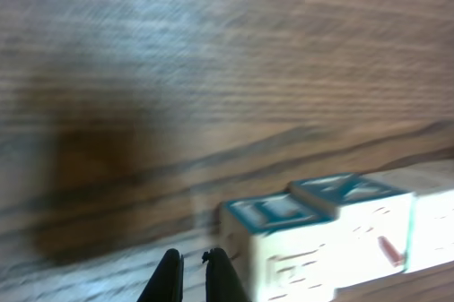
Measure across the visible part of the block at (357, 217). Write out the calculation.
True size ≈ 4.2 cm
Opposite edges: (346, 173), (374, 279)
Size in the image = sqrt((374 - 346)^2 + (279 - 173)^2) = 110 px
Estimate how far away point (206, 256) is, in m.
0.115
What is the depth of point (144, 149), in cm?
10.0
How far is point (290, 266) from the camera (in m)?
0.088
